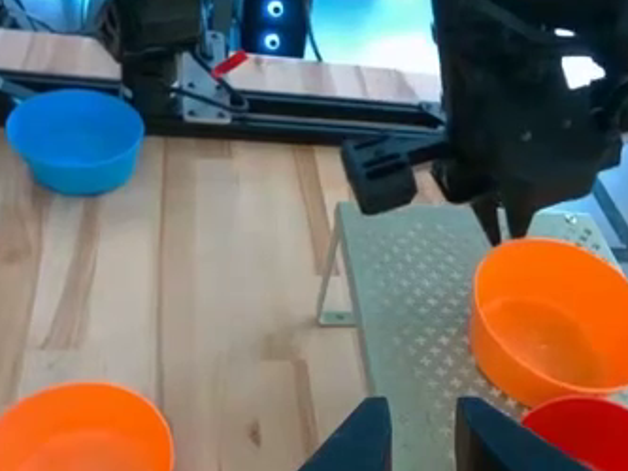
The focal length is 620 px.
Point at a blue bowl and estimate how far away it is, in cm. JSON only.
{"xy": [76, 130], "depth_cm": 62.7}
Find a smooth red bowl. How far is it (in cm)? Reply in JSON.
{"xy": [593, 426], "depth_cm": 34.3}
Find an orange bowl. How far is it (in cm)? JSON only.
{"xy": [72, 460], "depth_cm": 42.8}
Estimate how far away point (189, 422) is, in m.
0.47
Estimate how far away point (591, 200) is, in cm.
238.6
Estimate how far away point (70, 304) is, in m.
0.52
